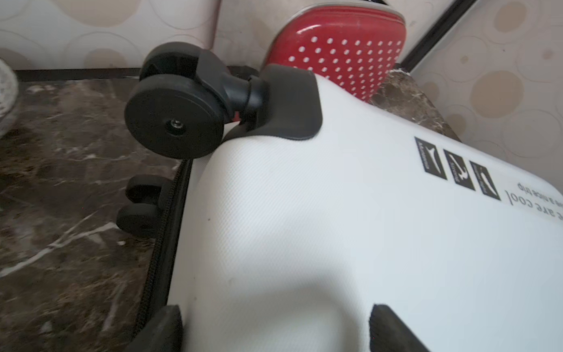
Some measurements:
<question>Please tell me the depth of the spot at pixel (365, 258) as seen from the camera.</question>
<answer>11.9 cm</answer>
<question>Calculate the distance from the spot at pixel (501, 308) to the spot at pixel (559, 295).</question>
<answer>7.5 cm</answer>
<question>What's the range from the camera to the spot at pixel (501, 308)?</question>
<answer>14.8 cm</answer>
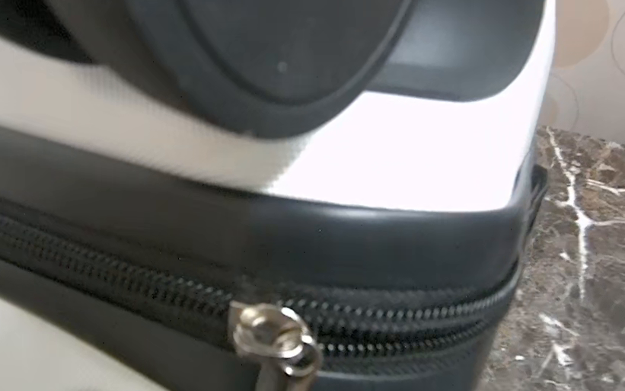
<question>Please tell me the depth of the spot at pixel (311, 371) as seen from the camera.</question>
<answer>9.1 cm</answer>
<question>Calculate the distance from the spot at pixel (578, 220) to the spot at pixel (16, 125).</question>
<answer>49.8 cm</answer>
<question>What's the range from the camera to the spot at pixel (578, 220)?</question>
<answer>49.7 cm</answer>
